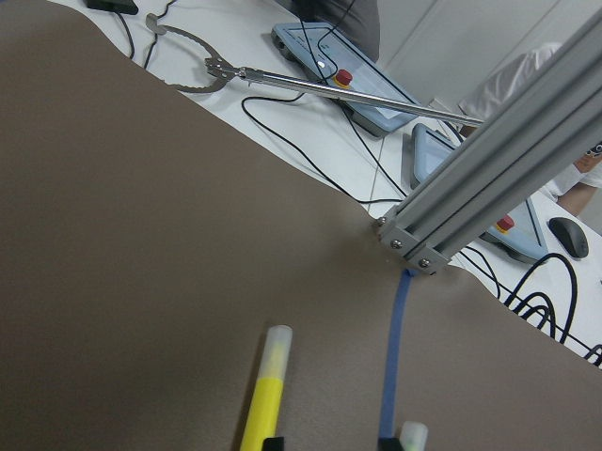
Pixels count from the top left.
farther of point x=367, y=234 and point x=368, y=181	point x=368, y=181
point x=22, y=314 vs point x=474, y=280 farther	point x=474, y=280
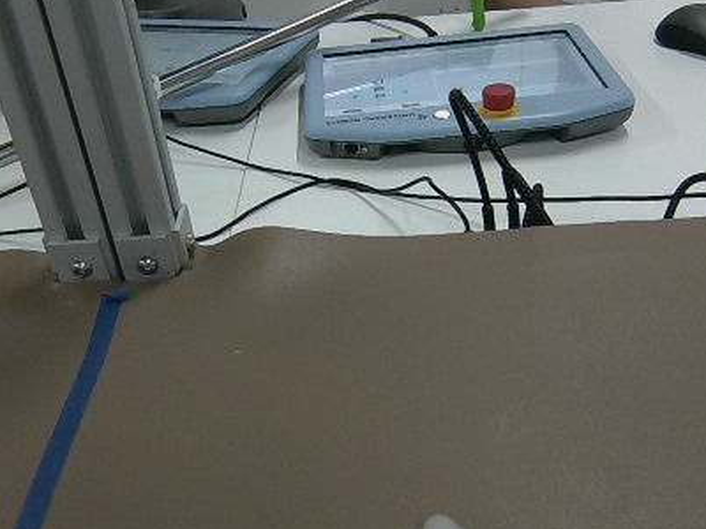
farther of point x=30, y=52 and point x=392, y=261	point x=392, y=261
